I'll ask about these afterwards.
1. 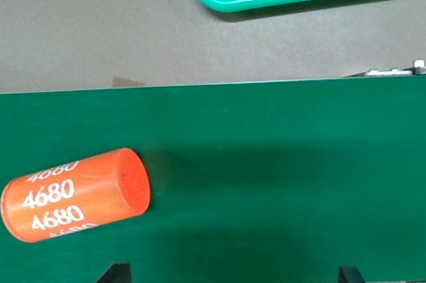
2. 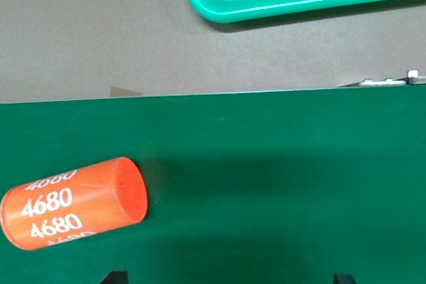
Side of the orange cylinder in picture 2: left.
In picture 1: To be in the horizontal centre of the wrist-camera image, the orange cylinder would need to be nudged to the right.
